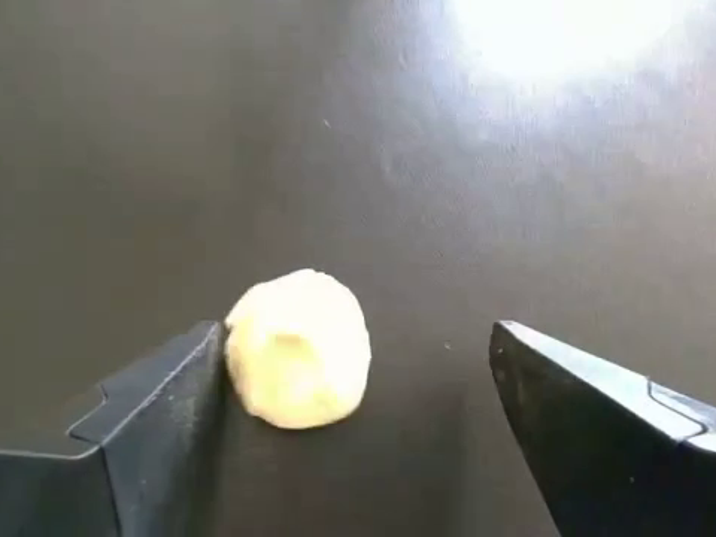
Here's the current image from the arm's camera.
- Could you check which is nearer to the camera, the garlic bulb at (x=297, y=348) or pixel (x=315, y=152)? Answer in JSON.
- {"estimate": "garlic bulb at (x=297, y=348)"}
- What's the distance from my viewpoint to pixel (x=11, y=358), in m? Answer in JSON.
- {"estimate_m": 0.106}
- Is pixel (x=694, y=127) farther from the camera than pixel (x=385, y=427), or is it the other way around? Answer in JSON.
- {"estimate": "pixel (x=694, y=127)"}
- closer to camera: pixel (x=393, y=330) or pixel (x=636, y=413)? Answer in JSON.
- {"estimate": "pixel (x=636, y=413)"}
